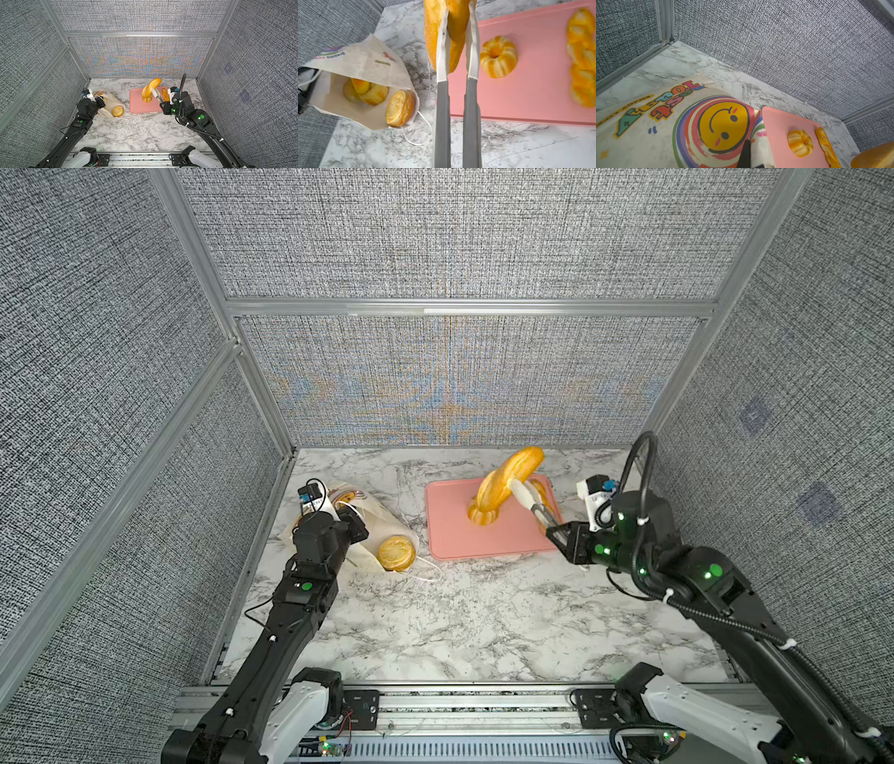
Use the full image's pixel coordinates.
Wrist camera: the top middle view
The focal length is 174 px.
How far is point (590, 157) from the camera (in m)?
0.30
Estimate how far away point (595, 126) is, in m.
0.30
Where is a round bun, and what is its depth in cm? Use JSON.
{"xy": [401, 108], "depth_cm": 46.0}
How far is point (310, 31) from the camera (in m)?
0.64
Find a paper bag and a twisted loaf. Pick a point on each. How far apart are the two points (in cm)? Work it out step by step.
Paper bag: at (367, 62), depth ≈ 42.7 cm
Twisted loaf: at (584, 59), depth ≈ 32.3 cm
Gap in the image plane ≈ 46.0 cm
Depth gap = 42.7 − 32.3 = 10.4 cm
Straight-line distance = √(gap in the image plane² + depth gap²) = √(46.0² + 10.4²) = 47.2 cm
